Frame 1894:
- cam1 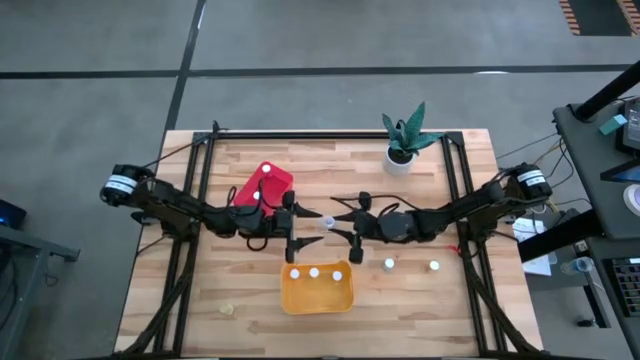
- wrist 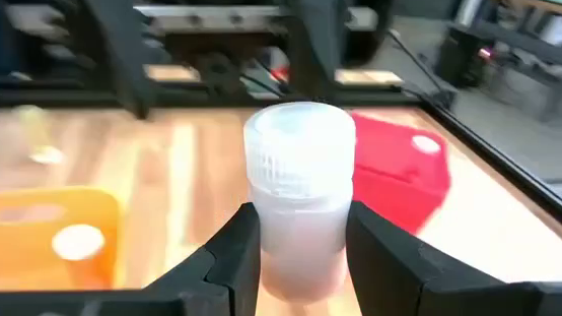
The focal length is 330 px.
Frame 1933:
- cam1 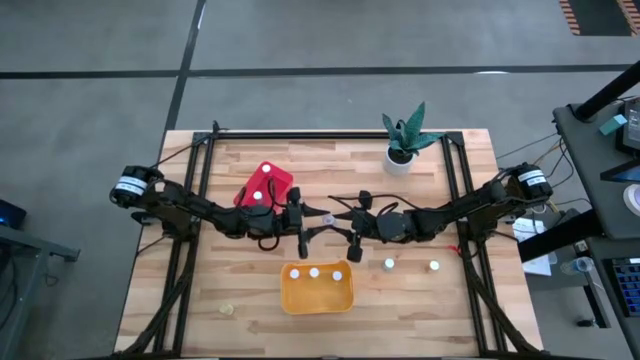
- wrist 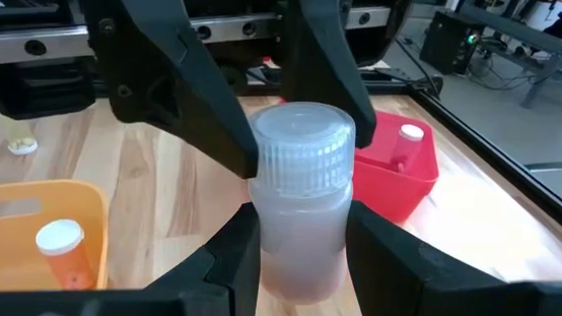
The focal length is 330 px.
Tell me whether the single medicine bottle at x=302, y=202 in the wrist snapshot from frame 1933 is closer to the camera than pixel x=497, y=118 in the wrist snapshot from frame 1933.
Yes.
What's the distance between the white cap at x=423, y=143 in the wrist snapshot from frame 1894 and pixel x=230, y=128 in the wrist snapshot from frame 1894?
Approximately 26.6 cm.
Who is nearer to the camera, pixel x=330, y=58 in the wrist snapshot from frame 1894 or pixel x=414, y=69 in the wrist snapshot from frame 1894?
Pixel x=330, y=58 in the wrist snapshot from frame 1894.
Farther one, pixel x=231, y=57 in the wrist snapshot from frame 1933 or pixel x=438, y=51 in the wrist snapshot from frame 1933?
Pixel x=438, y=51 in the wrist snapshot from frame 1933.
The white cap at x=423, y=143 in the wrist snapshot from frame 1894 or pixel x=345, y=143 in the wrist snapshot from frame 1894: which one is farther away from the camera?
The white cap at x=423, y=143 in the wrist snapshot from frame 1894.
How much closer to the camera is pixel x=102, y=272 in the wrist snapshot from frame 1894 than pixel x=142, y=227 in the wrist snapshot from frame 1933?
7.1 cm.
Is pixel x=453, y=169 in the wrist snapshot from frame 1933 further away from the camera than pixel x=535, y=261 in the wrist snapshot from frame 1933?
Yes.
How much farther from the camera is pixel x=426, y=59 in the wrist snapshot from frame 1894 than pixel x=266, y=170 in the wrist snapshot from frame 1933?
350.1 cm.
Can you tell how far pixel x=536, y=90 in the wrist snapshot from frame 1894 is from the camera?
Approximately 305.7 cm.
